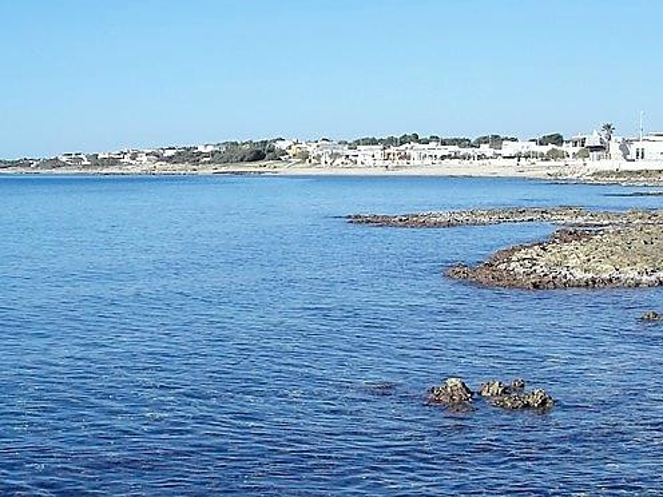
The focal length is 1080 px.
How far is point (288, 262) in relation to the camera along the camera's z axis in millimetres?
61087

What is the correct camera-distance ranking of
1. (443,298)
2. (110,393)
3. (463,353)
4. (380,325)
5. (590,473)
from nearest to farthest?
(590,473) < (110,393) < (463,353) < (380,325) < (443,298)

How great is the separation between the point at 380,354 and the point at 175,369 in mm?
5847

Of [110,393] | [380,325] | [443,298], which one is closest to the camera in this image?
[110,393]

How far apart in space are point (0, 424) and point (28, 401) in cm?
217

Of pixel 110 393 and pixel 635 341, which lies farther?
pixel 635 341

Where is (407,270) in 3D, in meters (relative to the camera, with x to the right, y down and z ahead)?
(3.81, 1.14, 54.58)

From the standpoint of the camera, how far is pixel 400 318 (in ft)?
124

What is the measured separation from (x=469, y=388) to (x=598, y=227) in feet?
173

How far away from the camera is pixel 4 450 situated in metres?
20.7

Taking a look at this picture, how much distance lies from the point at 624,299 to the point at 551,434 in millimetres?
21017

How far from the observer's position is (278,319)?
3837 centimetres

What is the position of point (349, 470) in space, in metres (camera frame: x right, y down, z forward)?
(0.32, 3.98, 19.11)

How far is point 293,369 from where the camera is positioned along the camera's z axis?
28.9m

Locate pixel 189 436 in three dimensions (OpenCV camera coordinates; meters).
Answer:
(-2.88, 3.81, 21.77)

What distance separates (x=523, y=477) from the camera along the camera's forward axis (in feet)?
61.0

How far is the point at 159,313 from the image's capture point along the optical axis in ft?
134

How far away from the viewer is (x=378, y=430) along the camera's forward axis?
21879 mm

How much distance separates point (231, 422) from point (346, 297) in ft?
71.3

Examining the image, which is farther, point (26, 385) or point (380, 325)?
point (380, 325)

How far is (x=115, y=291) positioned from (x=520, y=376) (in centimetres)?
2557

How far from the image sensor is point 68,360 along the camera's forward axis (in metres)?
30.8
